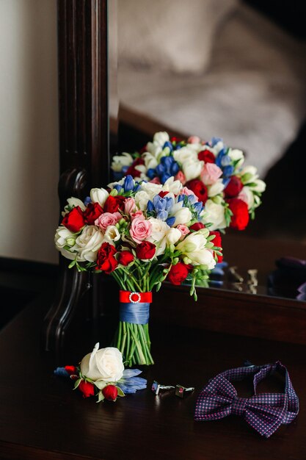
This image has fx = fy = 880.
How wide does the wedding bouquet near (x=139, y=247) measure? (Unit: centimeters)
24.1 centimeters
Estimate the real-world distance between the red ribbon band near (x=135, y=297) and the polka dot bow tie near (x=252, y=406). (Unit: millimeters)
212 millimeters
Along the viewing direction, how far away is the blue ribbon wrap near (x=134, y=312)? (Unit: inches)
46.4 inches
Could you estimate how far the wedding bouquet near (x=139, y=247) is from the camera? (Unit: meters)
1.092 meters
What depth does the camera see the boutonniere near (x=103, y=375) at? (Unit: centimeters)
111.4 centimeters
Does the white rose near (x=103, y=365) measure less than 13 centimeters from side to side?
yes
